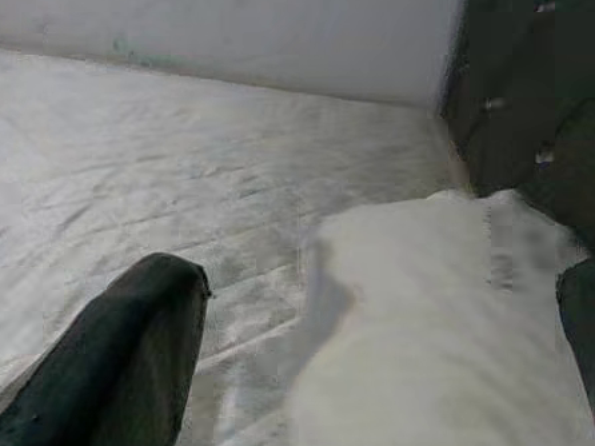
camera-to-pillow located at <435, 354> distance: 39.5 centimeters
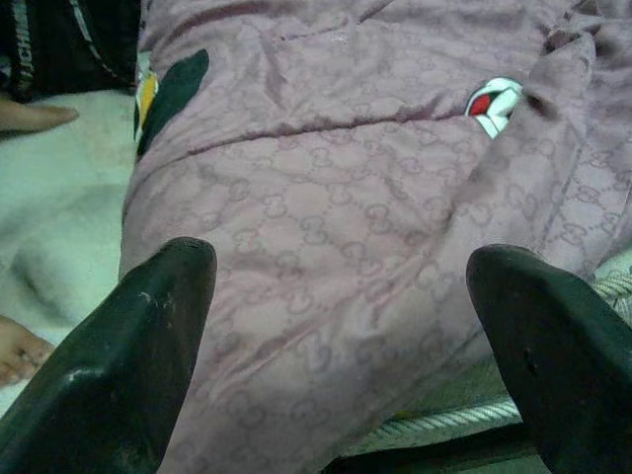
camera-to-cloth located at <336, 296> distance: 17.3 centimeters
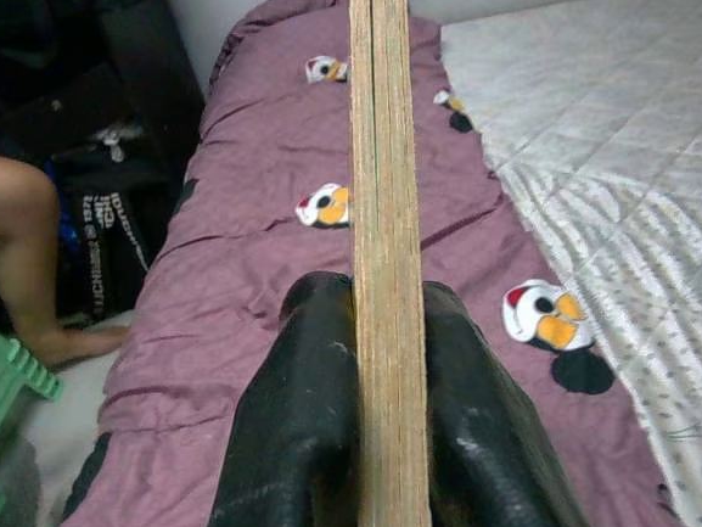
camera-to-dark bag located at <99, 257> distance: 106.6 centimeters
